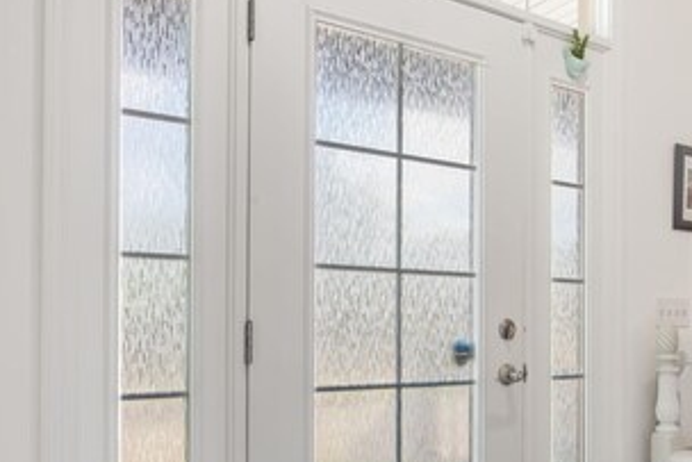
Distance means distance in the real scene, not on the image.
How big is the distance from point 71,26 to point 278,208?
1.99 feet

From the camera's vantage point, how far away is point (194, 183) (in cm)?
185

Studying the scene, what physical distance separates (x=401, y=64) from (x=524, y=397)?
108cm

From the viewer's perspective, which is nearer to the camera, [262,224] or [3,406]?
[3,406]

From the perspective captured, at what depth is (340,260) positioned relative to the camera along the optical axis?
2.05 meters

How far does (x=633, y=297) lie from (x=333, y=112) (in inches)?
51.4

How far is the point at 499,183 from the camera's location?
91.9 inches

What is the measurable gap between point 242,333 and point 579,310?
1.25 metres

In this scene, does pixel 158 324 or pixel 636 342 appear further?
pixel 636 342

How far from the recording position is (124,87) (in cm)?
181

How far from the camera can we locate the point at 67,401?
1629mm

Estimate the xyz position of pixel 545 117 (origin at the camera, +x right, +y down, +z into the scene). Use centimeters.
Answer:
(66, -37, 247)

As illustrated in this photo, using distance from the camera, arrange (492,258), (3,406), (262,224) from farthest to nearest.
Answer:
(492,258)
(262,224)
(3,406)

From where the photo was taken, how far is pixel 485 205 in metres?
2.30

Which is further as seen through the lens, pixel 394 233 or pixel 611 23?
pixel 611 23

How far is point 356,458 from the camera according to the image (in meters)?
2.01

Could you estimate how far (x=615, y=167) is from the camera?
261 cm

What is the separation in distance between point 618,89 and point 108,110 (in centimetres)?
174

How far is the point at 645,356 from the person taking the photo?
262 centimetres

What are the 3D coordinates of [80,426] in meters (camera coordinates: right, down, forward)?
(-0.58, 0.43, 1.64)

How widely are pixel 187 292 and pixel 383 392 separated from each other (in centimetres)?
63

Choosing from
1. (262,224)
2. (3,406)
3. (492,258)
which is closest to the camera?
(3,406)

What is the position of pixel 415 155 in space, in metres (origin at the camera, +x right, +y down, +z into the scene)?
(0.21, -0.21, 2.21)
